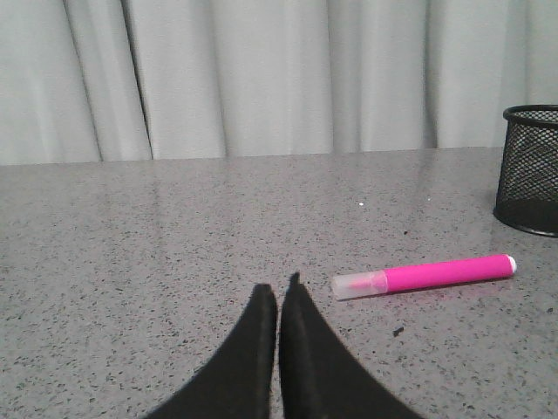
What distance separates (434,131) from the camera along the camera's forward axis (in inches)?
25.41

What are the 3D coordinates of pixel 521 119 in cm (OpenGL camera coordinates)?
(19.5, 5.9, -35.0)

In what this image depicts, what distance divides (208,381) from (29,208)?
1.542 ft

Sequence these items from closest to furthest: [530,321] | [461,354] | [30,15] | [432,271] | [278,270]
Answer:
[461,354], [530,321], [432,271], [278,270], [30,15]

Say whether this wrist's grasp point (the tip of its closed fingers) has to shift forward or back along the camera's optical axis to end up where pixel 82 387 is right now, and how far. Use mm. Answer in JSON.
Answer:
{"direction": "forward", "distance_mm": 109}

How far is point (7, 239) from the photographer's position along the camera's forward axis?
39.4 centimetres

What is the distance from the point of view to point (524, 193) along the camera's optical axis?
0.37 m

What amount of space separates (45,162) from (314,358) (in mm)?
642

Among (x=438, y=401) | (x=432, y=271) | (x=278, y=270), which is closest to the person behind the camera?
(x=438, y=401)

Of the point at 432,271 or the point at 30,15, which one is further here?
the point at 30,15

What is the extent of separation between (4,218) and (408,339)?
1.330 feet

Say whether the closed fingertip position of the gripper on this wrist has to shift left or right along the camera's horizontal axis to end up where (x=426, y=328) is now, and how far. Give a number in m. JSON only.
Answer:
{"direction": "right", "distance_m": 0.088}

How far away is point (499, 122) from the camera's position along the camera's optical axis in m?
0.62

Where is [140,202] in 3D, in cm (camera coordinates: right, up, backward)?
(-15.1, -1.1, -46.8)

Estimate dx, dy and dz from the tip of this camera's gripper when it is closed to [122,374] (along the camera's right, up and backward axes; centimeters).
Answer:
(-8.4, -6.5, -11.6)

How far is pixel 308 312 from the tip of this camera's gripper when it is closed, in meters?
0.02

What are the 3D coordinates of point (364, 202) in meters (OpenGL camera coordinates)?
(0.088, -0.011, -0.450)

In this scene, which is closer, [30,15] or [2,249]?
[2,249]

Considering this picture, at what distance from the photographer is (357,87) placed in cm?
61.3

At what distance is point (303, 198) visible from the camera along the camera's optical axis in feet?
1.53

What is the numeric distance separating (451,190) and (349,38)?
25.8cm

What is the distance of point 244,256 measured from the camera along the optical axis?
0.35m

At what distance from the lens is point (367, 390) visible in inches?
2.69

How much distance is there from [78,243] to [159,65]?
28.3 centimetres

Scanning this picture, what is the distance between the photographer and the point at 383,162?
0.58 meters

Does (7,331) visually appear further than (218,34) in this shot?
No

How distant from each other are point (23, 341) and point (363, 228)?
271mm
